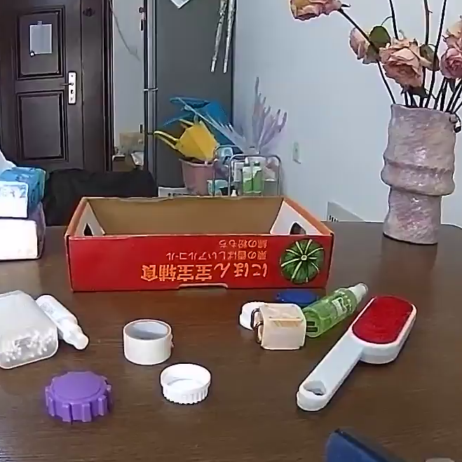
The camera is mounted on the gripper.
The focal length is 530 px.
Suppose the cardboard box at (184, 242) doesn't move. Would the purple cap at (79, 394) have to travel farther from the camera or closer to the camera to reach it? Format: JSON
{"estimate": "farther"}

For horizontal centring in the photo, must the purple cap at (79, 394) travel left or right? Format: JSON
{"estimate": "right"}

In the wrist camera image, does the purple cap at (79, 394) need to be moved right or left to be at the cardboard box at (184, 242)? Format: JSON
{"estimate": "right"}

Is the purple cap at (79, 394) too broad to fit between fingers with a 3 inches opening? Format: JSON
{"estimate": false}

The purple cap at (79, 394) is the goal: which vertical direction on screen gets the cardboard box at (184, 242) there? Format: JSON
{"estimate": "down"}

